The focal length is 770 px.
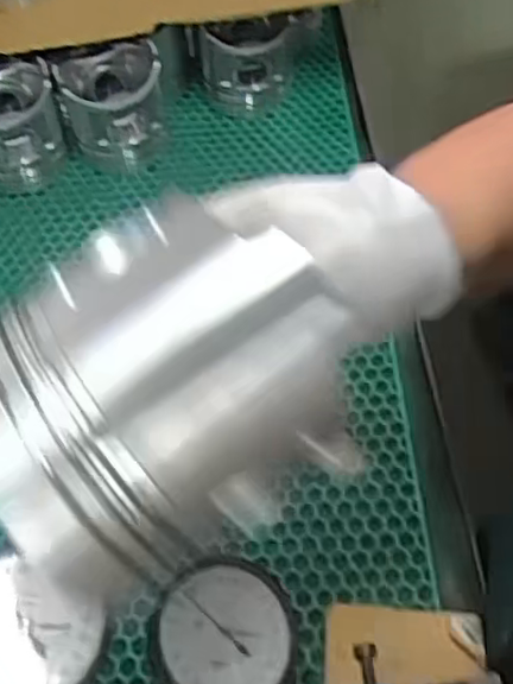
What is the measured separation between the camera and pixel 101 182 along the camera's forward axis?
2.283ft

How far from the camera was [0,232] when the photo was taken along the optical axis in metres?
0.665

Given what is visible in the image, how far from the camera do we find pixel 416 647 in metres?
0.424

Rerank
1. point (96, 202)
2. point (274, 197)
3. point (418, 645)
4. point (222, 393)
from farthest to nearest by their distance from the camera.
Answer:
1. point (96, 202)
2. point (418, 645)
3. point (274, 197)
4. point (222, 393)

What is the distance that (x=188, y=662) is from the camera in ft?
0.911

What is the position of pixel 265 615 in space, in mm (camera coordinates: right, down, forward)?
(3, 102, 293)

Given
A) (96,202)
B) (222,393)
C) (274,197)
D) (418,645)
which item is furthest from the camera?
(96,202)

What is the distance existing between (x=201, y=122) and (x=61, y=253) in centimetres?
21.4

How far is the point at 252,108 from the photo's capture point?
29.54 inches

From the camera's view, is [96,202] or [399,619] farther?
[96,202]

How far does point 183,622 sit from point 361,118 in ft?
1.963

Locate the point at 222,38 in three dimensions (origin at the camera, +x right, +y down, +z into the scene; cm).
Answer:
(-3.2, -28.5, 70.4)

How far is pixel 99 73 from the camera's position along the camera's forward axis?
68.5 centimetres

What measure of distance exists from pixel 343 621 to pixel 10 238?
1.393 feet

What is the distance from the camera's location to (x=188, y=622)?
28.4cm

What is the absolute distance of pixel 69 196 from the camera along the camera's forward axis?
27.13 inches

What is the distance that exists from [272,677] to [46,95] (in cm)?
53.0

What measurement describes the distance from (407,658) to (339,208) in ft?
0.948

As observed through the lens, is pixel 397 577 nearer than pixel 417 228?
No

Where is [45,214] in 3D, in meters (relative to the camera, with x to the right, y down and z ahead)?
(-0.187, -0.114, 0.676)

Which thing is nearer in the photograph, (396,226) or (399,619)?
(396,226)

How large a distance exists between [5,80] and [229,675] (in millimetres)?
566

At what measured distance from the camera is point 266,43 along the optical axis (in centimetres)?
70.0
